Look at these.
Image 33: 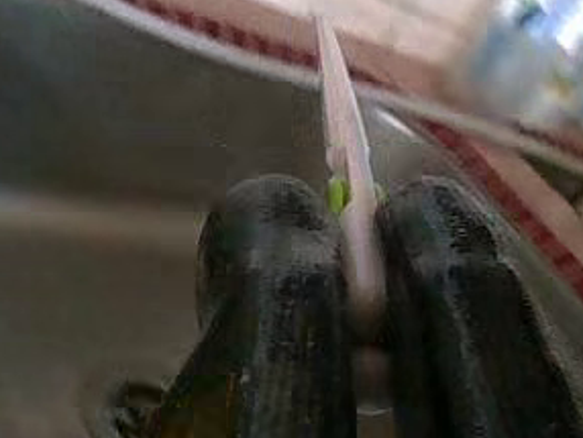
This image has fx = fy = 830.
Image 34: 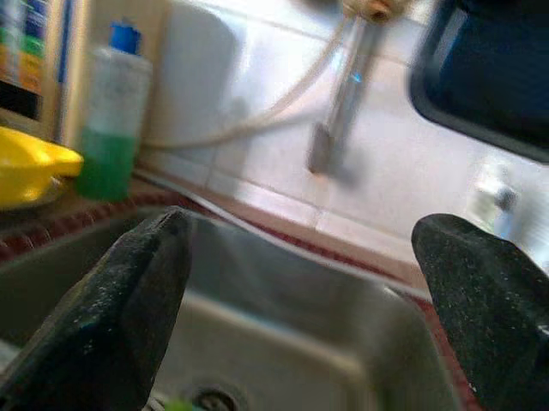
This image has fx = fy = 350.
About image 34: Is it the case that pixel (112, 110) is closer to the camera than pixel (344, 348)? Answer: Yep.
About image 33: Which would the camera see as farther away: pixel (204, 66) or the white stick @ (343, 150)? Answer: pixel (204, 66)
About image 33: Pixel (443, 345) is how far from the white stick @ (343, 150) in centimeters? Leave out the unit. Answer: 5.3
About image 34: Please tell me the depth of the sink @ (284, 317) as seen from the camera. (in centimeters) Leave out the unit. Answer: 51.0
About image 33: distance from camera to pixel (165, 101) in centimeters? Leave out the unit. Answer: 49.7
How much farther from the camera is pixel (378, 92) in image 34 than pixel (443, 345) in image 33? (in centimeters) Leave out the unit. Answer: 42.9
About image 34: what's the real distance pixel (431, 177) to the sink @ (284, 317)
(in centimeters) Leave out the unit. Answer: 30.2
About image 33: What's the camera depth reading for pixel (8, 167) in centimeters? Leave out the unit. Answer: 48.0
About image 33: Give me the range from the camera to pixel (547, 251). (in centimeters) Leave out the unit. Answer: 51.6
